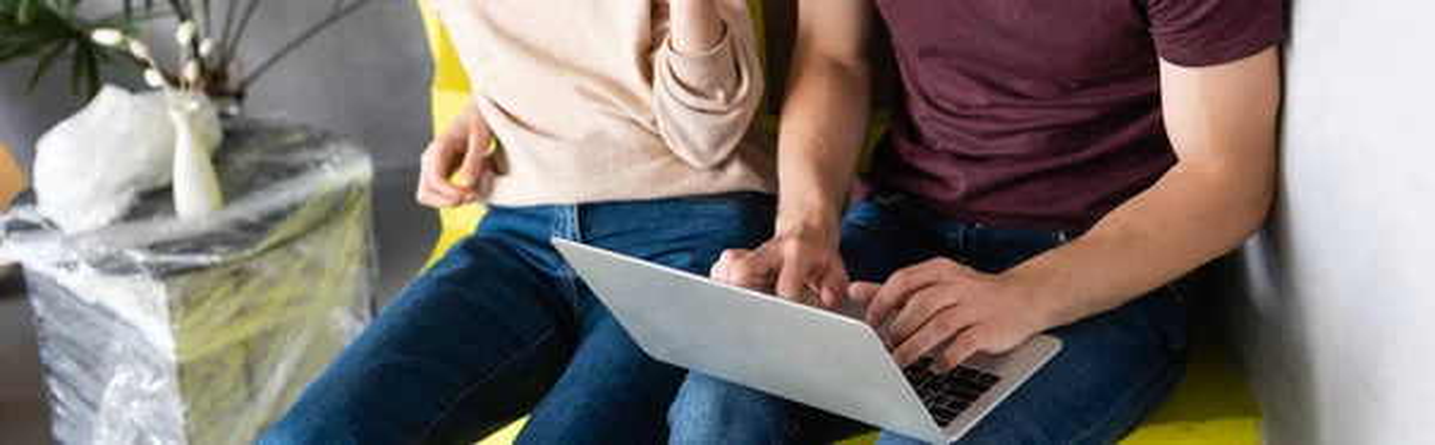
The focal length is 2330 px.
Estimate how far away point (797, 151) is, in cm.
266.6
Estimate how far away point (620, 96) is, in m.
2.726
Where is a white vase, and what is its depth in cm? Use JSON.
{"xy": [192, 168], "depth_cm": 327.9}
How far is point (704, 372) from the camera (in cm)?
239.8
